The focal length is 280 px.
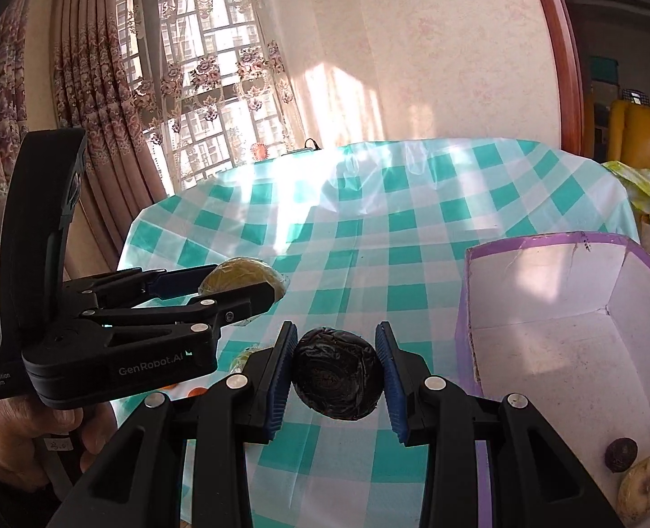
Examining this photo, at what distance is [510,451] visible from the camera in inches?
1.80

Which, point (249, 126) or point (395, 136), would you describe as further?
point (249, 126)

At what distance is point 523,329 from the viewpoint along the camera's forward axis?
0.876ft

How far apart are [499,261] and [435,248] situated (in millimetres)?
222

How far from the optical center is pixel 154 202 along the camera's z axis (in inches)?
37.52

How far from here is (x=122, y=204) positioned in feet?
2.812

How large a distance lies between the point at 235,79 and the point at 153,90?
0.429 m

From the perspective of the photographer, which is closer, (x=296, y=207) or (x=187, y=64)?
(x=296, y=207)

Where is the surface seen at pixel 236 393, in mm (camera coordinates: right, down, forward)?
(-26, 38, 72)

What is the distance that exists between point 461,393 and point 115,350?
113mm

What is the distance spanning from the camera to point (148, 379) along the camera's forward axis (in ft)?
0.264

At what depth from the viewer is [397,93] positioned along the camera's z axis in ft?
3.137

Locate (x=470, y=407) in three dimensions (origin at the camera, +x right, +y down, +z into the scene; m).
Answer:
(0.041, 0.041, 0.063)

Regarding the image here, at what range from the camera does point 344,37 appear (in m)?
0.858

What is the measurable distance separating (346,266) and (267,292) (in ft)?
1.099

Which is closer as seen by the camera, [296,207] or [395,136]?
[296,207]

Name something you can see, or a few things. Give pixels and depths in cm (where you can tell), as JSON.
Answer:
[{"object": "small dark fruit", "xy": [621, 454]}, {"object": "dark wrinkled round fruit", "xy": [337, 373], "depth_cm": 9.6}, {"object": "pale wrapped fruit", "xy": [642, 488]}, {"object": "purple box", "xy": [465, 323]}]

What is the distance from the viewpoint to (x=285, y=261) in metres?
0.550
